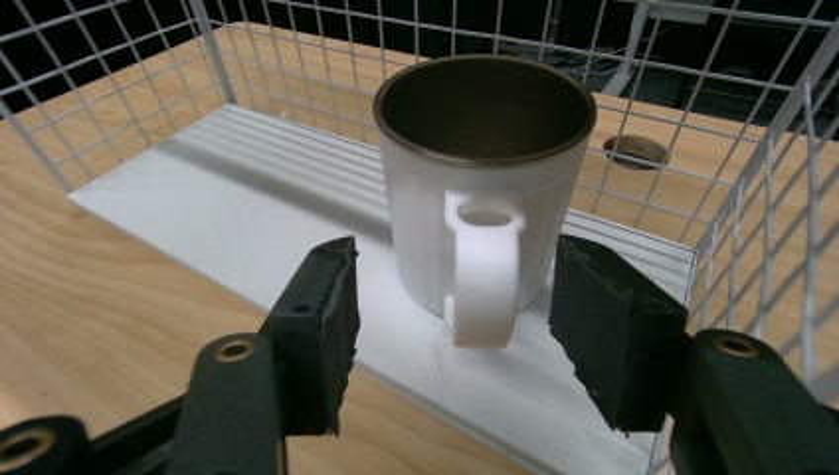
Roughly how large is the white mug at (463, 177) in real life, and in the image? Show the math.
Physical size ≈ 12.5 cm
Opposite edges: (424, 306), (501, 56)
Apparent size = √((501 − 424)² + (306 − 56)²) = 262 px
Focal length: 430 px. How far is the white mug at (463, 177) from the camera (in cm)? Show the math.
Distance = focal length × physical size / apparent size = 430 × 12.5 / 262 = 20.5 cm
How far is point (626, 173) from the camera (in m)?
0.319
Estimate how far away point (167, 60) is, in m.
0.503
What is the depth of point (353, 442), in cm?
19.4
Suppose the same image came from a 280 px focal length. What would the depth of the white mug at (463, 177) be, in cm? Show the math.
Distance = focal length × physical size / apparent size = 280 × 12.5 / 262 = 13.4 cm
